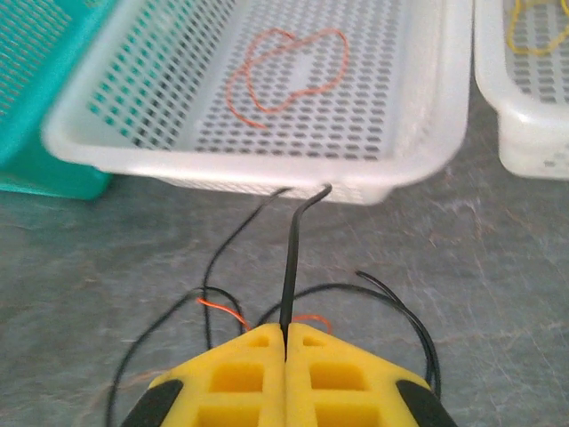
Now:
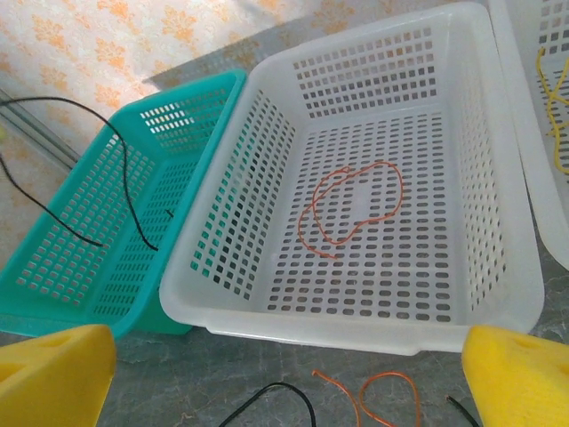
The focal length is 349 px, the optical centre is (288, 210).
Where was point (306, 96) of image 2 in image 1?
out of view
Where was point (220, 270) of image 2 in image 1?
[129, 124]
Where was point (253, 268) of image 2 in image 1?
[174, 132]
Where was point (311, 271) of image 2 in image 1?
[236, 140]
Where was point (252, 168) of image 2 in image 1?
[180, 17]
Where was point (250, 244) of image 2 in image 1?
[170, 104]
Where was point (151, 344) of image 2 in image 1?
[54, 211]
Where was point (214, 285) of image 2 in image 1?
[120, 137]
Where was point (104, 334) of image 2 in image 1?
on the gripper
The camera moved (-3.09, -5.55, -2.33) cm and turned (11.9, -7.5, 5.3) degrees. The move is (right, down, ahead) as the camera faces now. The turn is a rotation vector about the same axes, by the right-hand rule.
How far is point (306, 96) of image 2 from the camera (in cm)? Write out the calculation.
Match in image 1: out of view, so can't triangulate
Depth by eye ~ 46.1 cm
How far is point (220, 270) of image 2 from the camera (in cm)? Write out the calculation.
Match in image 1: (129, 124)
Lens distortion: small
Corrected for the turn = (129, 124) rotated by (-11.9, 7.5, -5.3) degrees = (181, 212)
Parallax in y = 212 - 270 = -58 px
Pixels from centre = 212 - 210 = 2 px
Depth = (focal length * move down - pixels from centre * move ahead) / parallax = (349 * (-5.55) - 2 * (-2.33)) / (-58) = (-1936.95 - (-4.66)) / (-58) = -1932.29 / (-58) = 33.3 cm
